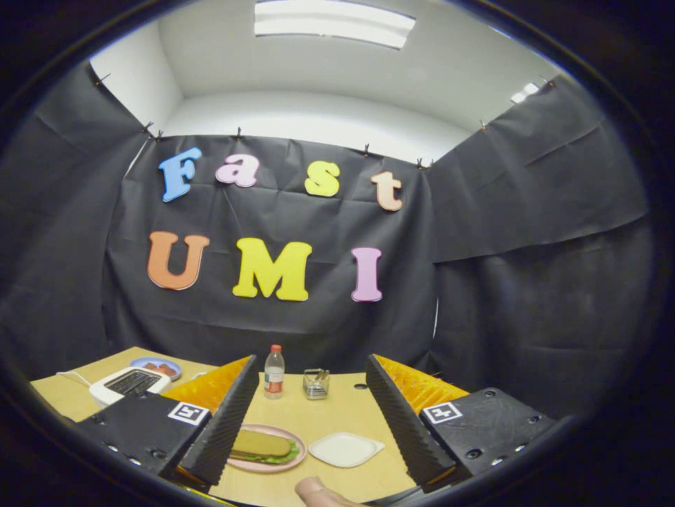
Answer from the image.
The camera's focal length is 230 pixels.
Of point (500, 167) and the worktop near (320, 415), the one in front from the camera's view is the worktop near (320, 415).
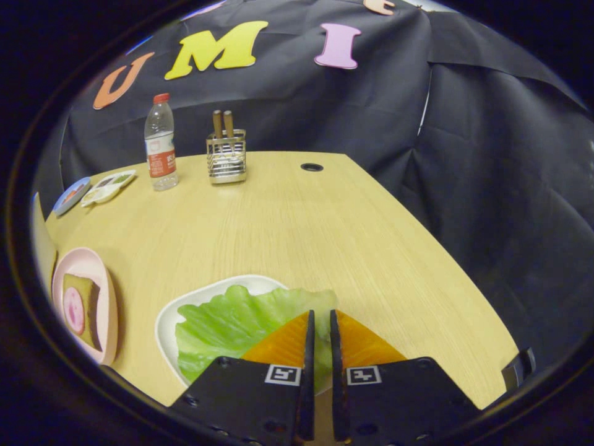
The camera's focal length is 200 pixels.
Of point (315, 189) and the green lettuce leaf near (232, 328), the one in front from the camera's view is the green lettuce leaf near (232, 328).
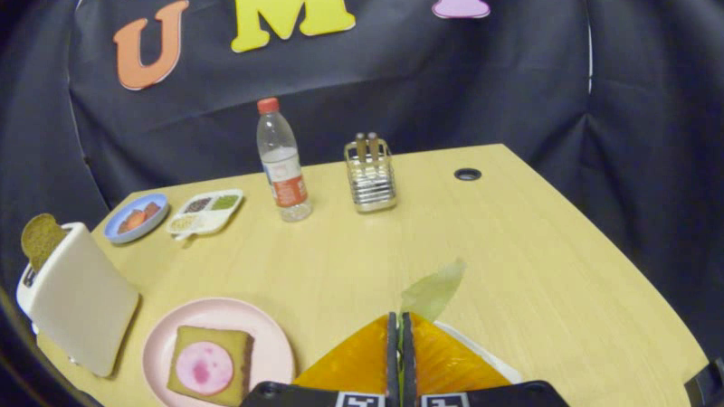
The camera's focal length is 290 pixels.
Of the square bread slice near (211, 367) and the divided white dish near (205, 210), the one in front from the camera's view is the square bread slice.
